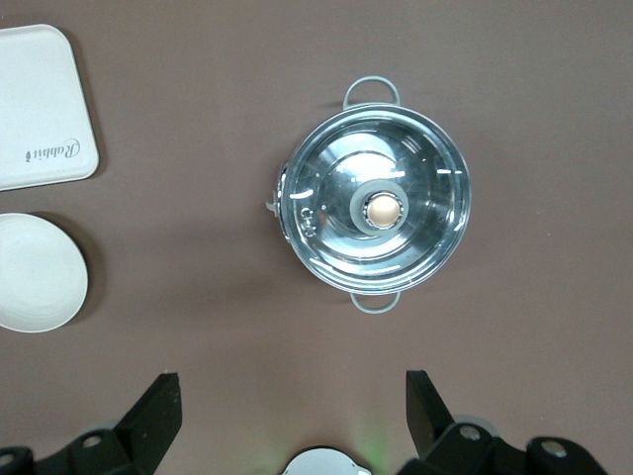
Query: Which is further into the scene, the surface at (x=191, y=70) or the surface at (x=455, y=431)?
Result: the surface at (x=191, y=70)
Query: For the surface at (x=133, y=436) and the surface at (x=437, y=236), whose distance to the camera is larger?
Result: the surface at (x=437, y=236)
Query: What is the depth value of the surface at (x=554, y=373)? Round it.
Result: ~69 cm
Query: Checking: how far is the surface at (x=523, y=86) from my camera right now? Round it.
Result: ~58 cm
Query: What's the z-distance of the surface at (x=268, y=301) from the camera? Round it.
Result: ~65 cm
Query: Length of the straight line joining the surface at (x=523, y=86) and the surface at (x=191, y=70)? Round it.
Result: ~51 cm
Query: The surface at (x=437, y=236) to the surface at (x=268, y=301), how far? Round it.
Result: ~30 cm
